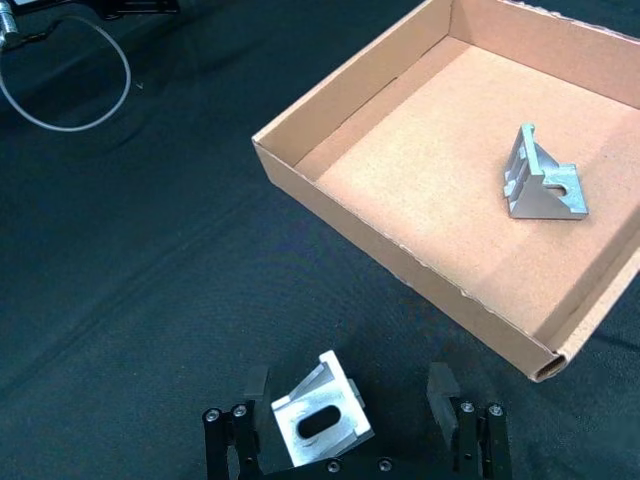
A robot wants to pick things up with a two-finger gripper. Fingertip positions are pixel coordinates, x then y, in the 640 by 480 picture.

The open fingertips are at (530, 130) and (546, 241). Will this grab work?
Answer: Yes

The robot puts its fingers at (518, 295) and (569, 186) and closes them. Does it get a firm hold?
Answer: No

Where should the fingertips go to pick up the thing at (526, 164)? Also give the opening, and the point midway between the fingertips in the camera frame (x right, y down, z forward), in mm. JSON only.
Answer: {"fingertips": [[515, 238], [553, 132]], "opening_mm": 83, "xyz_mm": [125, -34, 225]}

